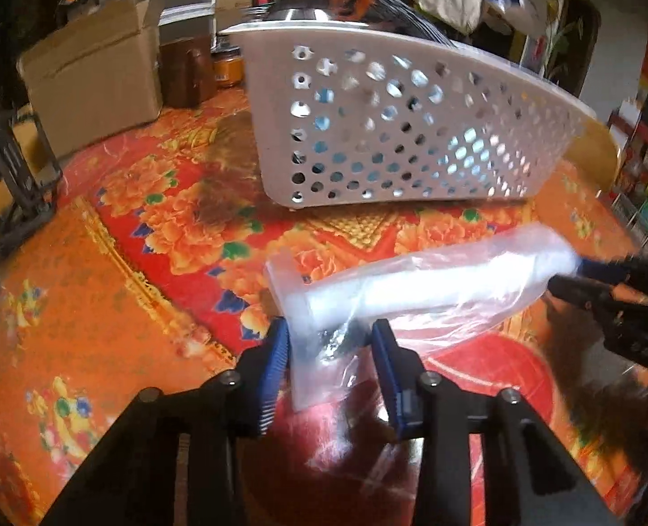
So how far away from us is the white perforated basket at 404,133 in this picture in centimeters? No need to be exact. Format: JSON
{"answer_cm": 13}

How far are point 553,360 and the white perforated basket at 404,133 from each other in centimeters? No need to be exact. Format: JSON
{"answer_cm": 17}

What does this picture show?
Black gripper jaws reach toward a white item in clear plastic on a table with an orange and red floral cover, with a white basket and other household things behind it.

I want to know how far point 553,360 is from the camera. Measure in centimeters. No need to be exact. Format: JSON
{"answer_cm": 12}

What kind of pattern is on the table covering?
A floral pattern

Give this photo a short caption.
Robot grippers around a plastic-wrapped item

how far is it point 508,193 to point 95,332
Measure in centimeters. No need to be exact. Format: JSON
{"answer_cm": 33}

